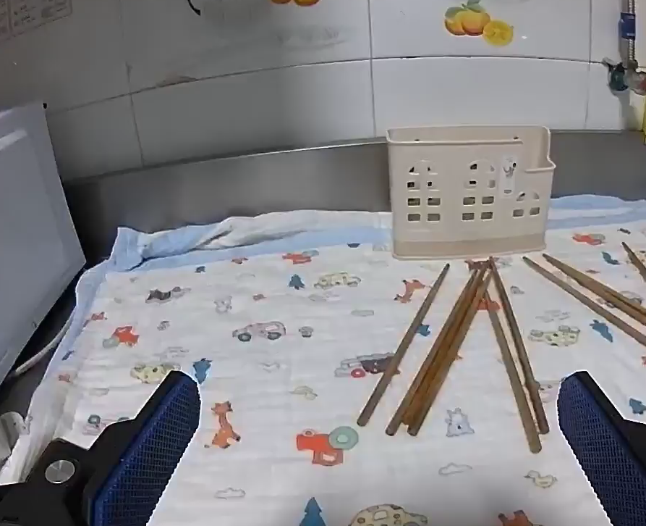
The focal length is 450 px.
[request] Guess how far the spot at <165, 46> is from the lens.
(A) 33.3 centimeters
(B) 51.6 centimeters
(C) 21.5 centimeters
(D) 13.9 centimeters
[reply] B
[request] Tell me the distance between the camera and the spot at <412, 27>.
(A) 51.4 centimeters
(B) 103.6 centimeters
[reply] A
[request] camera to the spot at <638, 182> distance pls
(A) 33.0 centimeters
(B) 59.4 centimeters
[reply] B
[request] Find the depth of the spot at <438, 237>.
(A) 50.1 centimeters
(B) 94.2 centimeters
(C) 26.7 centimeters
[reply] A
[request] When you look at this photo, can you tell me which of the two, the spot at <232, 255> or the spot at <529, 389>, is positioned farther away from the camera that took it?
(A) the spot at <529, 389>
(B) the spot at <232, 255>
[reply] B
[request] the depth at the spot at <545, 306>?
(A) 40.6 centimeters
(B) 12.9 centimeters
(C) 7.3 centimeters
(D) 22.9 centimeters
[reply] A
